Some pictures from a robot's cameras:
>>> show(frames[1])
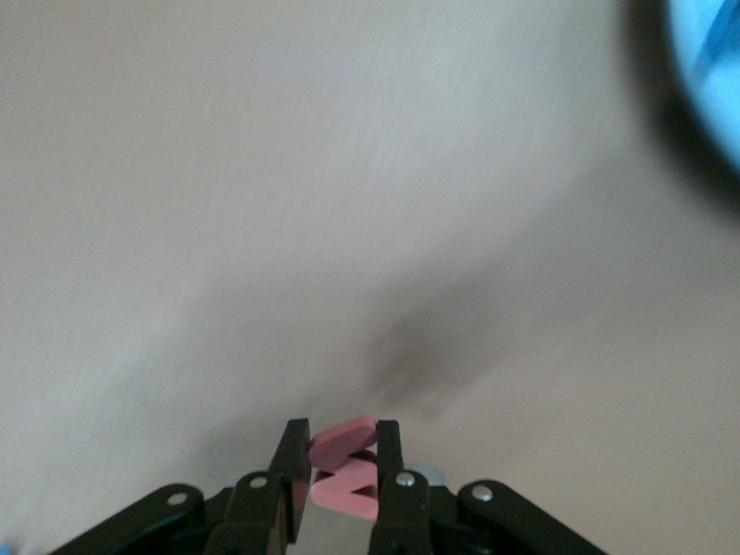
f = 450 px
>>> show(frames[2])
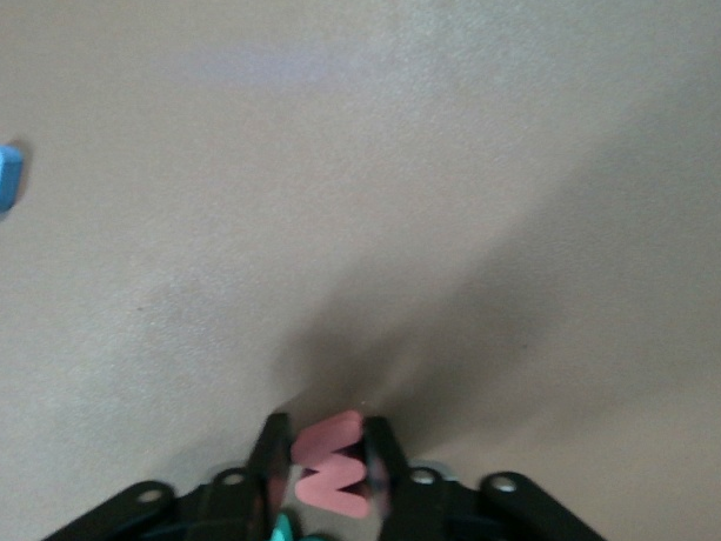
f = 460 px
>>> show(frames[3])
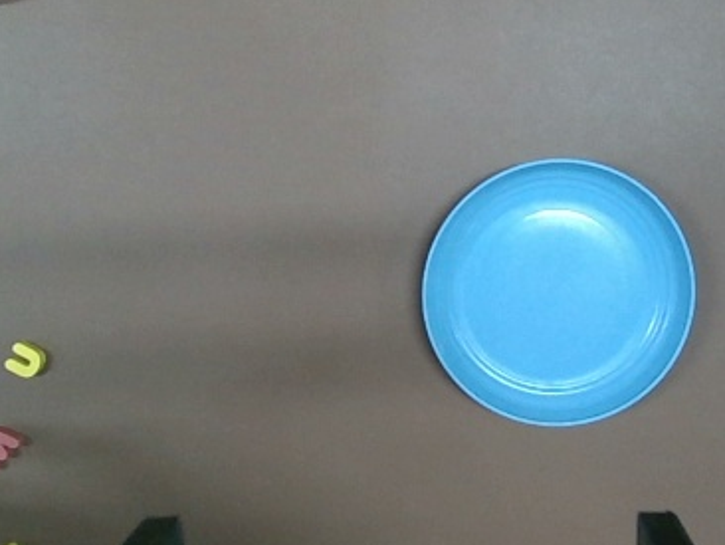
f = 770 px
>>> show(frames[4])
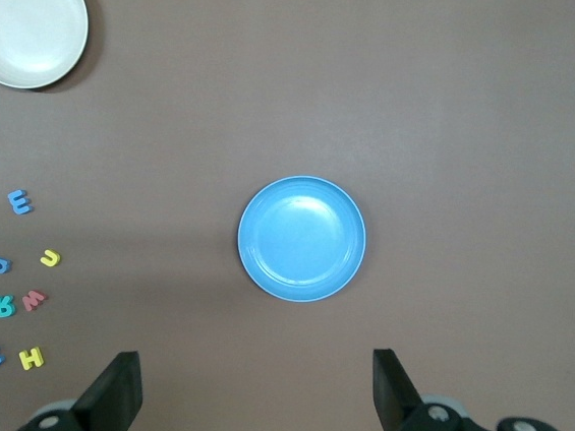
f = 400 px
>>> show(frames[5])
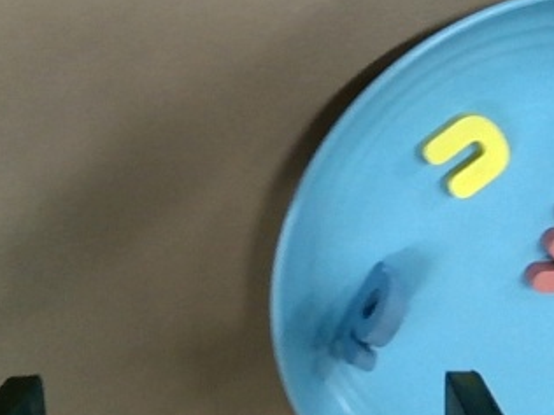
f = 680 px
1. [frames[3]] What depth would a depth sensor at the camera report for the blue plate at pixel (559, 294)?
55.9 cm
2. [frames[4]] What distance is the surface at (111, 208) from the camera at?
62.8 cm
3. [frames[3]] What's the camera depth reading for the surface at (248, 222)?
58.7 cm
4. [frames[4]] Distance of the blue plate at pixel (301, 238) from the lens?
62.8 cm
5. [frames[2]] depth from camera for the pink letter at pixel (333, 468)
13.8 cm
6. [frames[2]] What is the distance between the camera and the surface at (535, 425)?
14.9 cm
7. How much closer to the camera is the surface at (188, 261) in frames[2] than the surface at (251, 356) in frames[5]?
10.4 cm
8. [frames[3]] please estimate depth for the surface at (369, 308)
58.5 cm
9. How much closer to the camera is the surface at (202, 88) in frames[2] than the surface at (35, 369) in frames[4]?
51.5 cm
